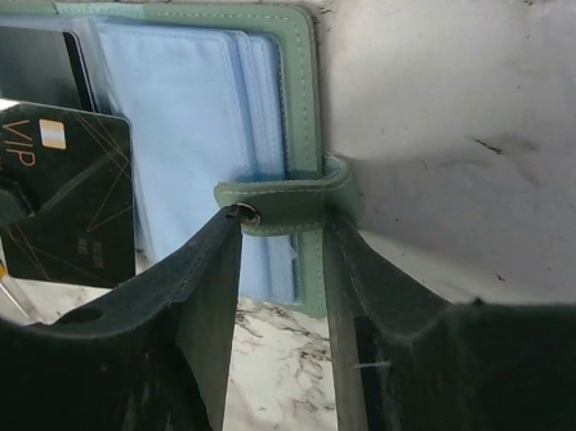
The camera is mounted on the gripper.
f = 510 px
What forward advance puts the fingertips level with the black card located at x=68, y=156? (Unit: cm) 3.6 centimeters
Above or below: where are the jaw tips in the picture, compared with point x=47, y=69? Below
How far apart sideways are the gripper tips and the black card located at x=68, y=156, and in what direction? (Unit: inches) Left: 3.1 inches
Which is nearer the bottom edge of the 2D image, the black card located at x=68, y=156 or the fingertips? The fingertips
